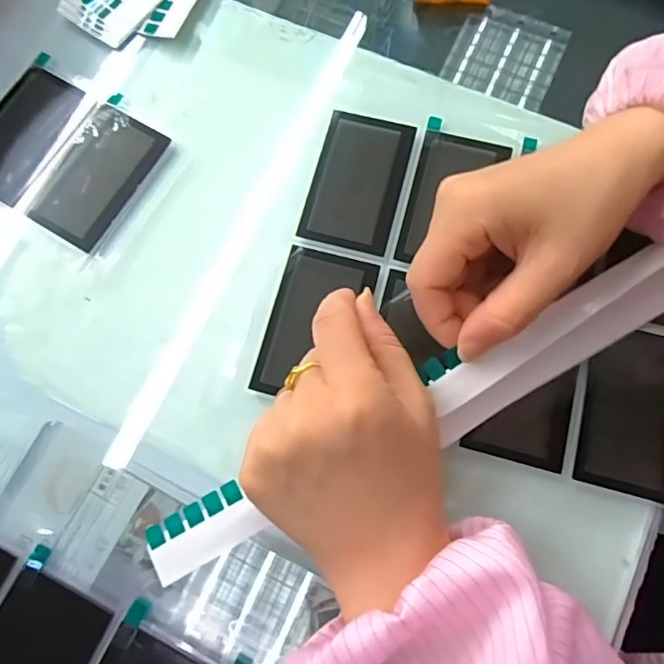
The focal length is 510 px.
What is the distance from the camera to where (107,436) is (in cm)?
27.8

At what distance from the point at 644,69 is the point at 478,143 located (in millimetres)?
91

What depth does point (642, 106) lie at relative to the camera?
226 millimetres

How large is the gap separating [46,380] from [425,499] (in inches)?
8.62

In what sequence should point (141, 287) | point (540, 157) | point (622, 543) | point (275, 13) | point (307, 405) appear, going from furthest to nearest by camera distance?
point (275, 13) → point (141, 287) → point (622, 543) → point (540, 157) → point (307, 405)

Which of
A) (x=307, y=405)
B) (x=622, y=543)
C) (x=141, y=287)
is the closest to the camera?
(x=307, y=405)

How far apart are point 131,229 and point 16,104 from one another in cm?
11.8

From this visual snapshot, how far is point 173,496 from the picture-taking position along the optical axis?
267 millimetres

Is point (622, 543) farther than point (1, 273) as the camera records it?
No

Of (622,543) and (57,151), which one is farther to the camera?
(57,151)

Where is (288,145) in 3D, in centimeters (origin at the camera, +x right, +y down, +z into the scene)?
(-2.7, -11.5, 31.1)

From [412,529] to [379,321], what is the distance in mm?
86

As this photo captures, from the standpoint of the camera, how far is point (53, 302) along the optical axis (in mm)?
294

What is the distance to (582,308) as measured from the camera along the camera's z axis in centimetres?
25.2

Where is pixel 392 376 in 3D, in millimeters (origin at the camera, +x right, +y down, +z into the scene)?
(25, 19, 215)

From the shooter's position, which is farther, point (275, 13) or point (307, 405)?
point (275, 13)

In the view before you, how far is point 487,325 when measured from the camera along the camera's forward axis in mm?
221

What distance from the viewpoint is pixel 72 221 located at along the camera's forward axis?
0.985 feet

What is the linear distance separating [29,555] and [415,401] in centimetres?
21.1

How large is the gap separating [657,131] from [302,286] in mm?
182

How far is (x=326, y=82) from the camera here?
31.6 cm

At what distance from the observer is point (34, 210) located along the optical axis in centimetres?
30.2

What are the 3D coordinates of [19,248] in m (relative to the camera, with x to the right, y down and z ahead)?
(-0.184, -0.049, 0.300)
